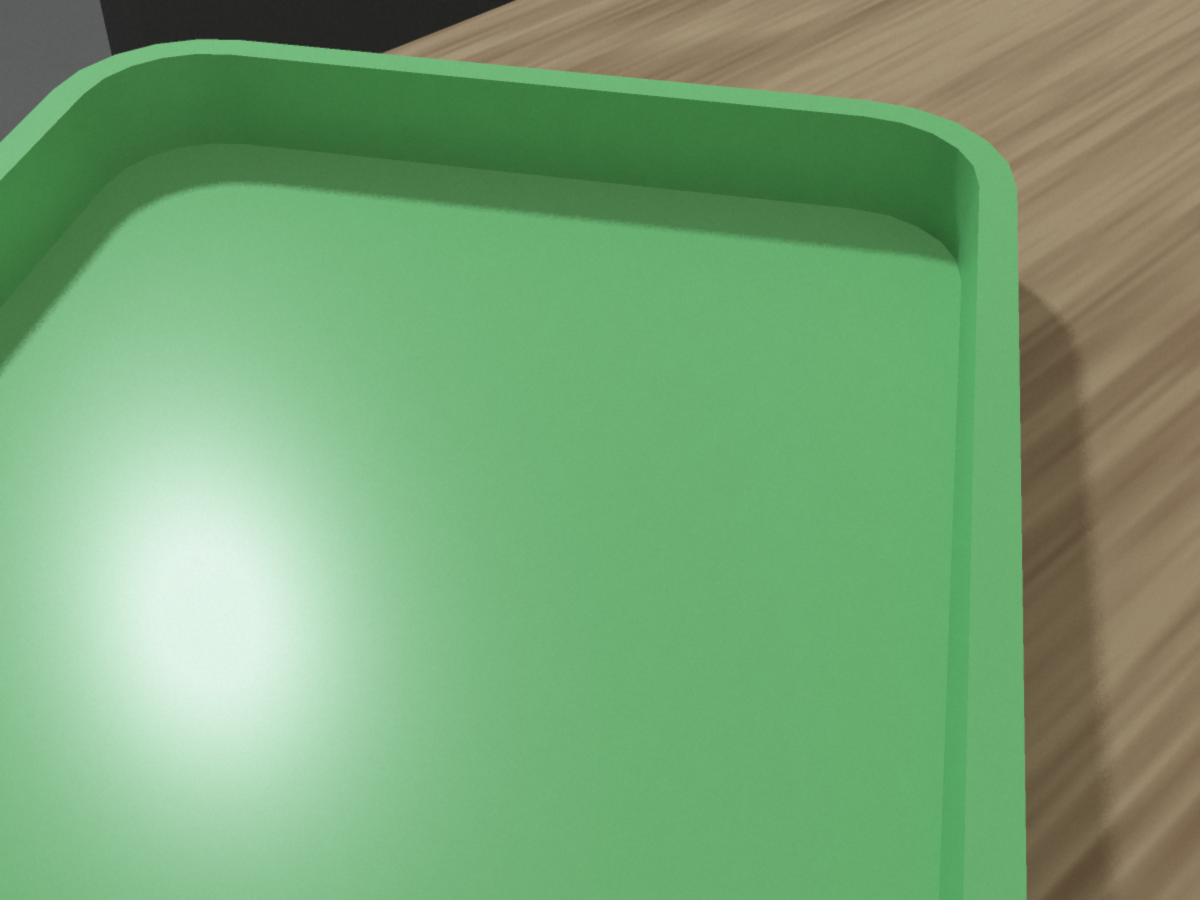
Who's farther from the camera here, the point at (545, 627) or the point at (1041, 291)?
That's the point at (1041, 291).
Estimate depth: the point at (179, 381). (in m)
The point at (179, 381) sits about 0.312 m away.
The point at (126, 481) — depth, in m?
Close to 0.289 m.
